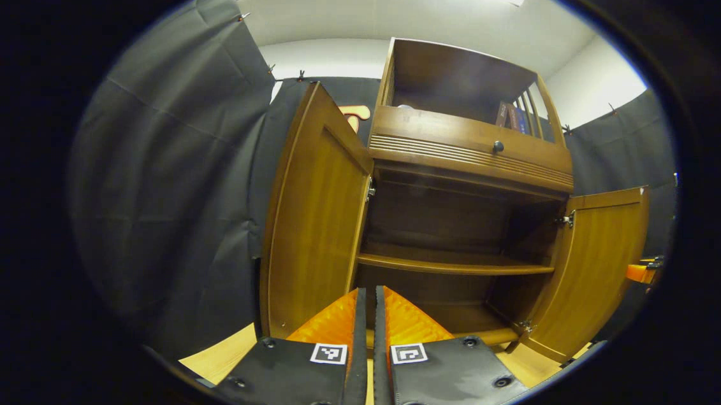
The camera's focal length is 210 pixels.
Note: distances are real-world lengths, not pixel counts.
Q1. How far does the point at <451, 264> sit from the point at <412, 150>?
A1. 31.3 cm

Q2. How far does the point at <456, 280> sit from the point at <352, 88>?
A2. 126.7 cm

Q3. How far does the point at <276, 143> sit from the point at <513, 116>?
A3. 116.4 cm

